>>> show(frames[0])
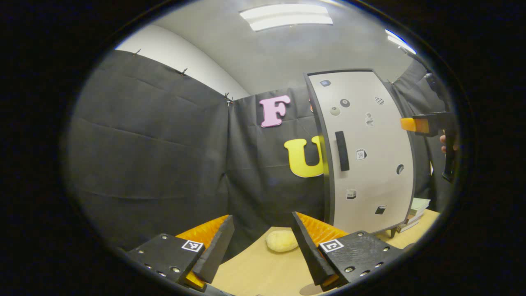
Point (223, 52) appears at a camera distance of 61.1 in.
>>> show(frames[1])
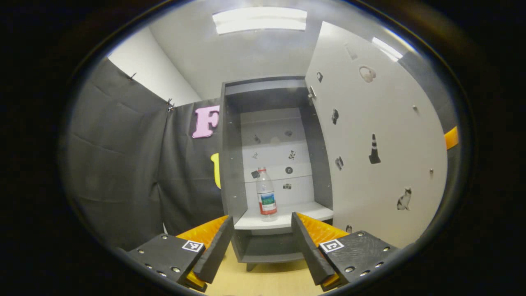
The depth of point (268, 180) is 18.1 in.
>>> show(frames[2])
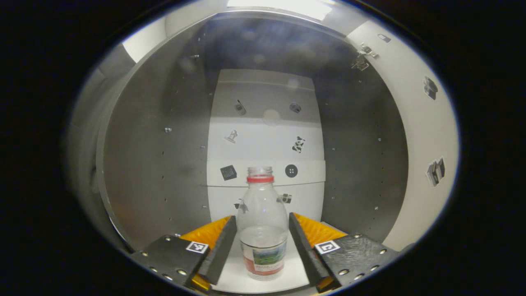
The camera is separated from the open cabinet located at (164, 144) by 5.1 in.
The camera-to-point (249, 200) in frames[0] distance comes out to 38.0 in.
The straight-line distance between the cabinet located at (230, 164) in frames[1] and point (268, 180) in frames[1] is 6.1 in.
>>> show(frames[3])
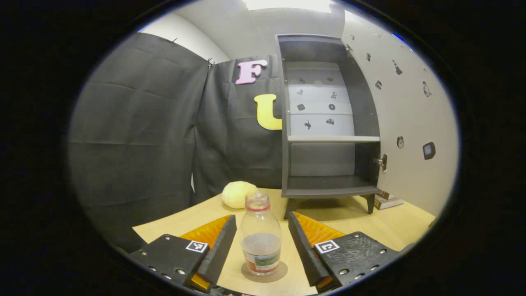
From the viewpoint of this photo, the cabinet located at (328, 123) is 25.3 in away.
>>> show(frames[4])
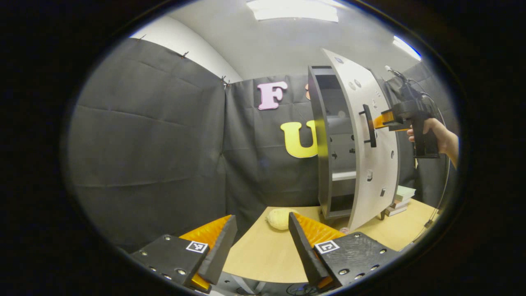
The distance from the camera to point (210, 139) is 39.5 in.
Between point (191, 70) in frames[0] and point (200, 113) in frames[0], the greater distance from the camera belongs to point (191, 70) in frames[0].
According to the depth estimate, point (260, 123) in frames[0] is 44.1 in from the camera.
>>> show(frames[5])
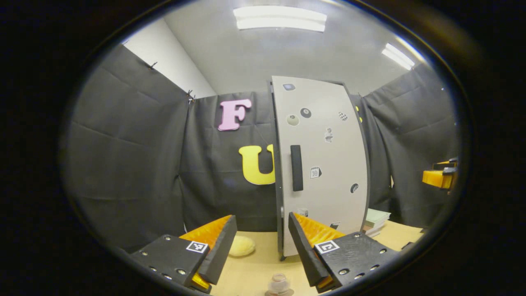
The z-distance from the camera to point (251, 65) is 76.1 in.
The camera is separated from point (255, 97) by 45.4 in.
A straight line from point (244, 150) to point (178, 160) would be 22.5 in long.
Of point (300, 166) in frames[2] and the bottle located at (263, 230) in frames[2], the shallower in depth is the bottle located at (263, 230) in frames[2].
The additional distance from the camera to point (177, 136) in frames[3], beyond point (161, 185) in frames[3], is 6.8 in.
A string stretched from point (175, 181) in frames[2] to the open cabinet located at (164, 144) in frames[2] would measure 2.6 in.
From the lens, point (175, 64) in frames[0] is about 38.2 in away.
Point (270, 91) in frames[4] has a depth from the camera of 44.5 in.
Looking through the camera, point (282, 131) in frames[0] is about 40.4 in away.
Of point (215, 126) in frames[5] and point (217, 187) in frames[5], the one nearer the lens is point (217, 187) in frames[5].
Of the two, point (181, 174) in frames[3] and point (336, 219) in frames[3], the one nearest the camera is point (336, 219) in frames[3].
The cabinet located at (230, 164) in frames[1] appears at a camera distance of 19.0 in.
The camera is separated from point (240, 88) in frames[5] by 102.4 in.
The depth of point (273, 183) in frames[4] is 39.8 in.
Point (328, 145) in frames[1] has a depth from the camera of 15.8 in.
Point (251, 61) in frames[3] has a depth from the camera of 39.7 in.
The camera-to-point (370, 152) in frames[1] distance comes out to 7.9 in.
